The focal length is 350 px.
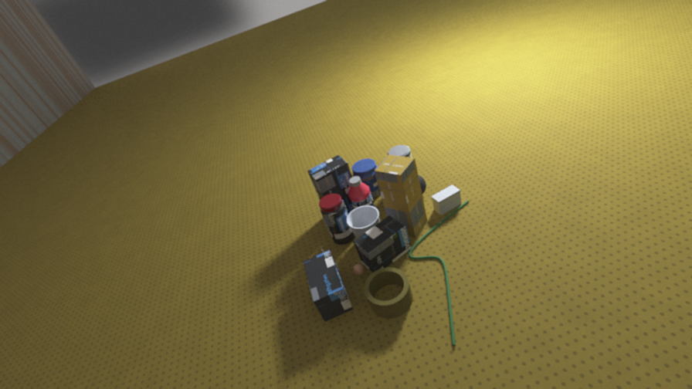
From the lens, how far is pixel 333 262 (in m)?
0.80

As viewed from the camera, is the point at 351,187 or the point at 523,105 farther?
the point at 523,105

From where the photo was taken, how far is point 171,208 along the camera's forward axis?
1.38 m

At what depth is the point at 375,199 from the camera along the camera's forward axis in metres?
1.05

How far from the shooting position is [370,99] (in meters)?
1.66

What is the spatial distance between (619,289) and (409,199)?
428 mm

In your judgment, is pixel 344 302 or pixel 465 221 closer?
pixel 344 302

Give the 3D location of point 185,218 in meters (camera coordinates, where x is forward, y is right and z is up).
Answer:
(1.286, -0.590, -0.090)

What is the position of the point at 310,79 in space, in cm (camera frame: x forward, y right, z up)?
(215.1, -21.6, 70.6)

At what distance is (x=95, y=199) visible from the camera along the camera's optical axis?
1.67 metres

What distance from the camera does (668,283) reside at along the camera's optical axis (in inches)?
24.67

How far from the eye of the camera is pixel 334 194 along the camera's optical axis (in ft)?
2.94

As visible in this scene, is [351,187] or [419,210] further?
[351,187]

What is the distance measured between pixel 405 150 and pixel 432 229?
0.795 feet

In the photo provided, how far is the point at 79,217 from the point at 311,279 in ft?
4.47

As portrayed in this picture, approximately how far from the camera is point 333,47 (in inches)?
102.68

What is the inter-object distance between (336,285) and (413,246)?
229mm
